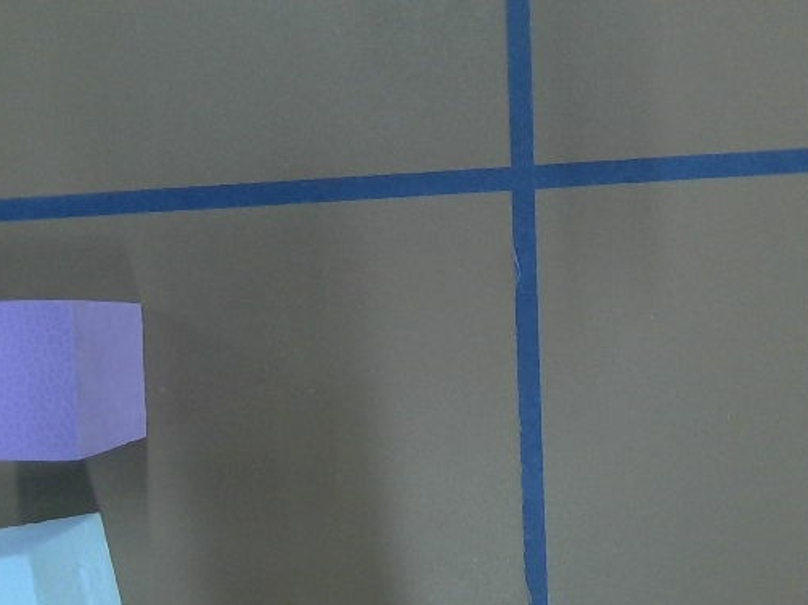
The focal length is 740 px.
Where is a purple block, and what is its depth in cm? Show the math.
Location: (31, 377)
Endpoints: (32, 300), (32, 459)
Size in the image = 459 - 300 = 159 px
Actual size: about 6.0 cm
Distance from the camera = focal length * actual size / size in the image = 740 * 6.0 / 159 = 27.9 cm
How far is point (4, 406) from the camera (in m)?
0.279
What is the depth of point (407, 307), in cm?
32.8
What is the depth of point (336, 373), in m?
0.332
